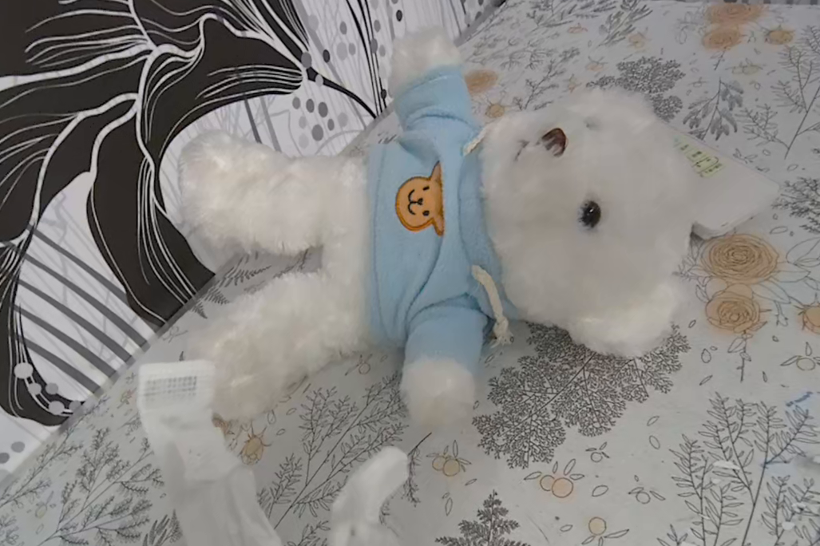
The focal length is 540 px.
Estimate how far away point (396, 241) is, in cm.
31.1
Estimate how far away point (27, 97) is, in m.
0.370
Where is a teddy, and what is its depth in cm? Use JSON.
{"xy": [475, 228], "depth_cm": 29.4}
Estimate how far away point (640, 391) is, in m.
0.304
